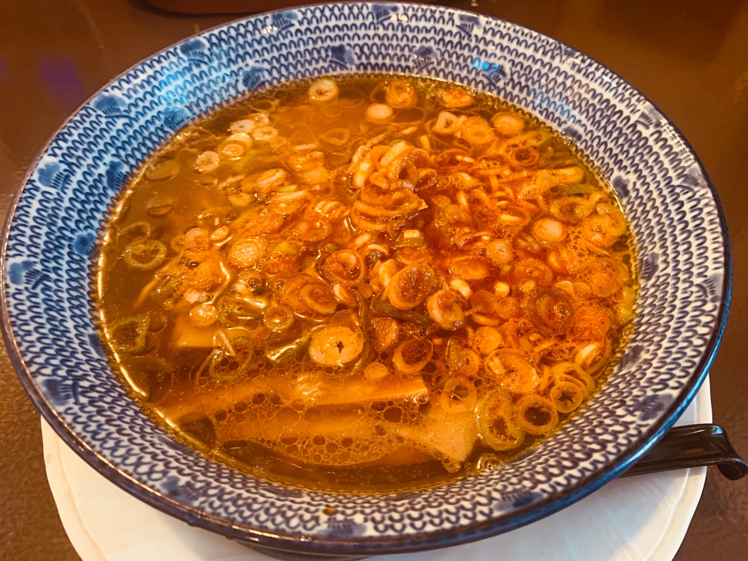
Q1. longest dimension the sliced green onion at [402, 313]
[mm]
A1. The longest measurement of the sliced green onion at [402, 313] is around 19 mm.

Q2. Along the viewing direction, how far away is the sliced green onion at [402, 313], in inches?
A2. The sliced green onion at [402, 313] sits 8.0 in from the camera.

